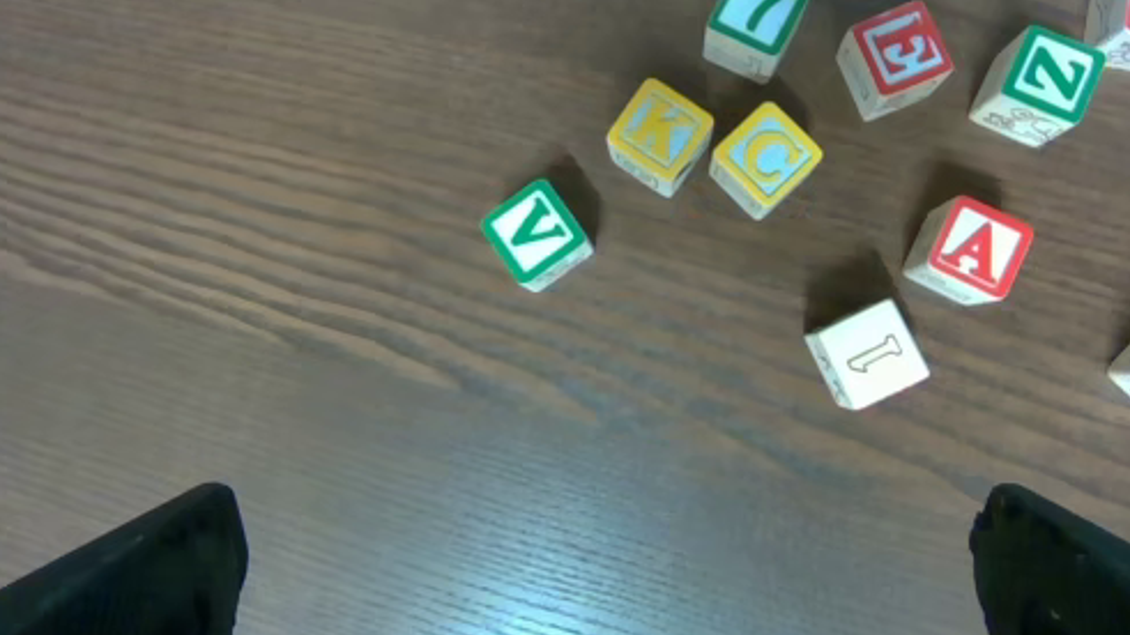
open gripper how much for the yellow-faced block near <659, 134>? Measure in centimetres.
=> 3.2 centimetres
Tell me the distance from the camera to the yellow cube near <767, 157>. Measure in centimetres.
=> 27.1 centimetres
